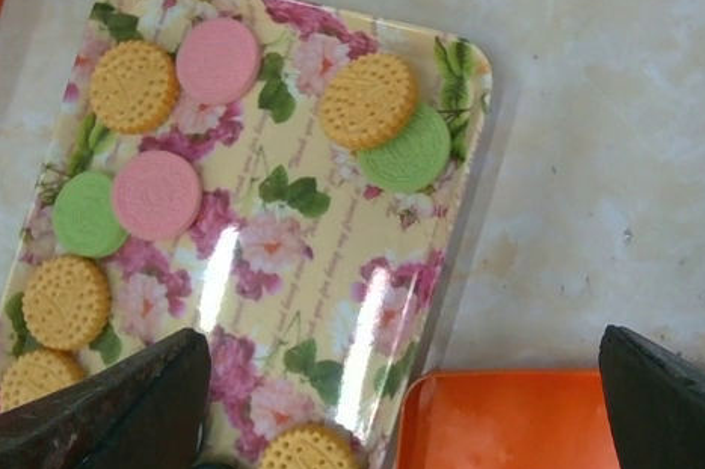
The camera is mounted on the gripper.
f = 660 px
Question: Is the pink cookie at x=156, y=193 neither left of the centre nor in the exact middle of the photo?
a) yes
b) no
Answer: b

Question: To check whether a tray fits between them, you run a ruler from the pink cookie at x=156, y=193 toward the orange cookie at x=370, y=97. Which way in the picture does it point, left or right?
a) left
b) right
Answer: b

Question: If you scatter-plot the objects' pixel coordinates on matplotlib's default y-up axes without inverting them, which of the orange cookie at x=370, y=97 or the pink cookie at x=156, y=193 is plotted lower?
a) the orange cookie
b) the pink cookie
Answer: a

